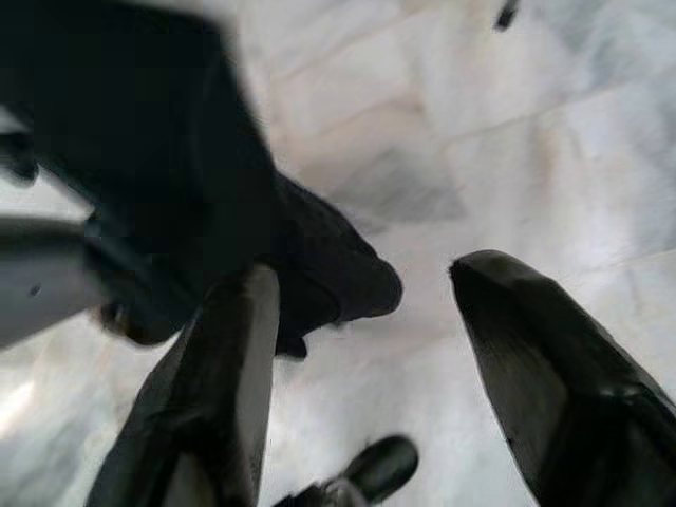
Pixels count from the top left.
Depth reading at the spot at pixel (348,60)?
Approximately 32.6 inches
Could you estimate how far the spot at pixel (264,81) is from the camera?
Approximately 33.6 inches
Where along the depth axis is the spot at pixel (592,146), counting from the camera?
Approximately 26.8 inches
How far is the spot at pixel (331,370) from me, looking through this camera?
Approximately 27.3 inches
what depth is the spot at pixel (593,144) at
Approximately 26.8 inches
Find the distance between the spot at pixel (646,259) and the camera.
Approximately 25.0 inches
